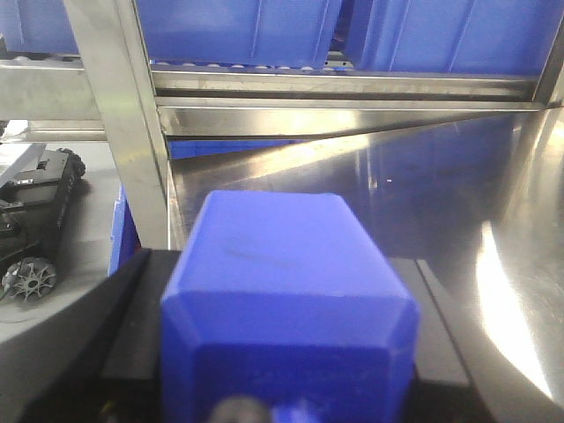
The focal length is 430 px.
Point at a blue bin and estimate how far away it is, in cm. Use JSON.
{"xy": [288, 312], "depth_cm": 7.0}
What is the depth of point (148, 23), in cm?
55.0
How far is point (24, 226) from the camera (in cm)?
130.1
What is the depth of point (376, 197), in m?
0.480
